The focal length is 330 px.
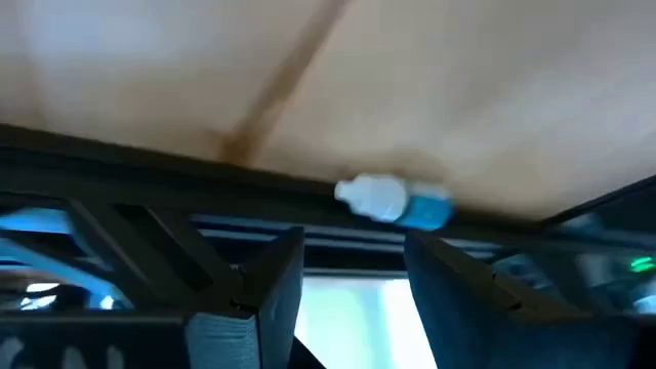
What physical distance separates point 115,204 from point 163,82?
0.04m

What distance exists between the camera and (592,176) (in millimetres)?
170

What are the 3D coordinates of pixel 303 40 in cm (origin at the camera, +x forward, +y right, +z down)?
(7.9, -0.6, -3.5)

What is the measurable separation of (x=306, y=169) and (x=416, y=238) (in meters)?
0.05

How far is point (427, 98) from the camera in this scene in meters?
0.10

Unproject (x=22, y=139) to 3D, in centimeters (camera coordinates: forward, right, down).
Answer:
(9.1, -8.6, -1.3)

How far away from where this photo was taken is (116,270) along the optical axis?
91mm

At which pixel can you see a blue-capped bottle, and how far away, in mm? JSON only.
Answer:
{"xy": [395, 200], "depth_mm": 138}

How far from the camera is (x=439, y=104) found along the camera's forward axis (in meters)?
0.11

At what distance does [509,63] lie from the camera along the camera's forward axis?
94mm

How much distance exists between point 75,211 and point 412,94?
0.343ft

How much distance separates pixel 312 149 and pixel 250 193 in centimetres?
2.9

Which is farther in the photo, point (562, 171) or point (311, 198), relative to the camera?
point (562, 171)

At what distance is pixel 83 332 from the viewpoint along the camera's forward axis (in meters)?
0.04

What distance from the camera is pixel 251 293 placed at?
63 millimetres

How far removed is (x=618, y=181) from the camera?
180mm

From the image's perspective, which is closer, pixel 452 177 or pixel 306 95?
pixel 306 95

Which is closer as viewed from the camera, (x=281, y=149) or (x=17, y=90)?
(x=17, y=90)
